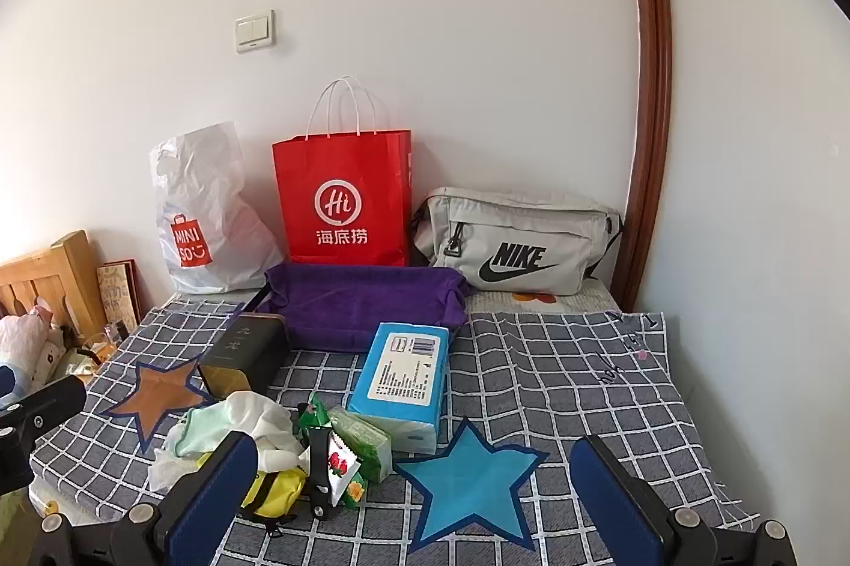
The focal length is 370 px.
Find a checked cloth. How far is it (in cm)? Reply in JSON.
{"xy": [555, 377], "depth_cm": 46.7}
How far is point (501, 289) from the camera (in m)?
0.653
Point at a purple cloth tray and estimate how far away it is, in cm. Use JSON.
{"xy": [364, 305], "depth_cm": 61.1}
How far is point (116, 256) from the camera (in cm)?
80.7
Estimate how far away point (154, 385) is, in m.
0.446
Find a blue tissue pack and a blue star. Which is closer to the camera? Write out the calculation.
Blue tissue pack: pixel (405, 377), depth ≈ 39.3 cm
Blue star: pixel (468, 488), depth ≈ 33.5 cm
Comparison: 33.5 < 39.3
Closer: blue star
